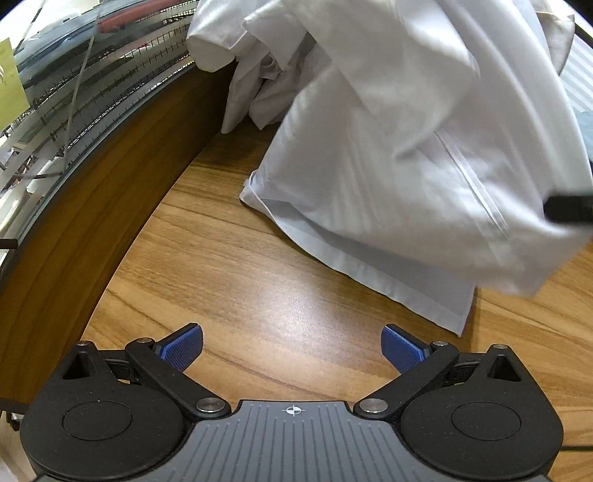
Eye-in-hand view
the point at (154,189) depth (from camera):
13 in
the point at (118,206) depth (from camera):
11 in
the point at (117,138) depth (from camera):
9 in
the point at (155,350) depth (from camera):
4 in
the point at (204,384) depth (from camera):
9 in
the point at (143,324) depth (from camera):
10 in
